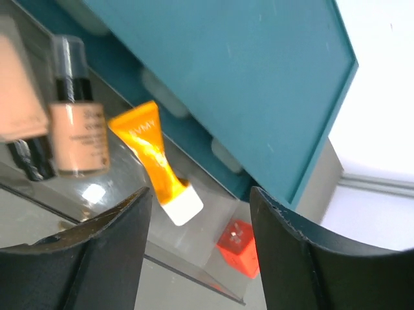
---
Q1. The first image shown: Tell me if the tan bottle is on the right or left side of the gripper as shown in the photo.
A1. left

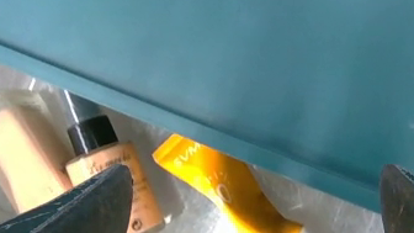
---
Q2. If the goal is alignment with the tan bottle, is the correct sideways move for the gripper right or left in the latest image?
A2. left

